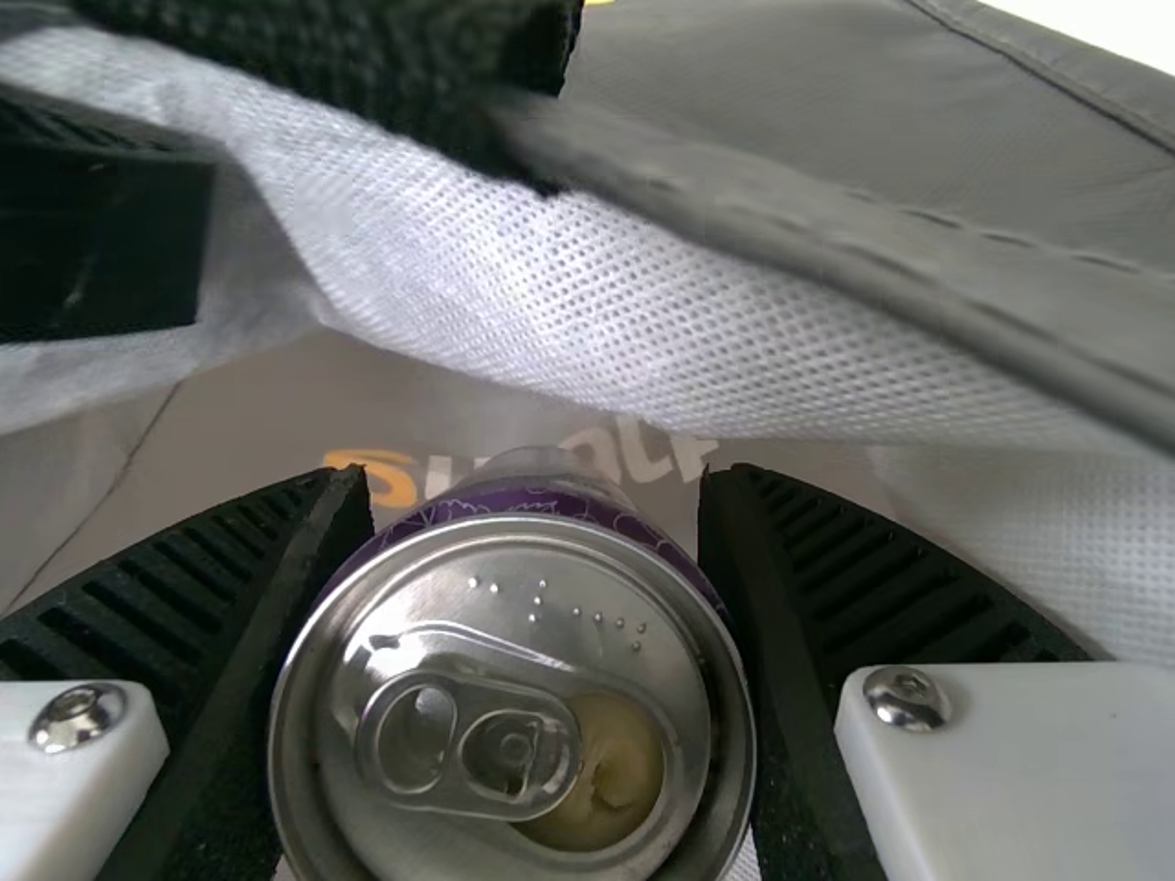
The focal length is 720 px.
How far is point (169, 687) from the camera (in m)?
0.07
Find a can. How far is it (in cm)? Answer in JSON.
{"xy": [511, 698], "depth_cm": 7.5}
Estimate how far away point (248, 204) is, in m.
0.10
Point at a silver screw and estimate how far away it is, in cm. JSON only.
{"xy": [904, 696], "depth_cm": 6.3}
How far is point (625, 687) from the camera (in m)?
0.08
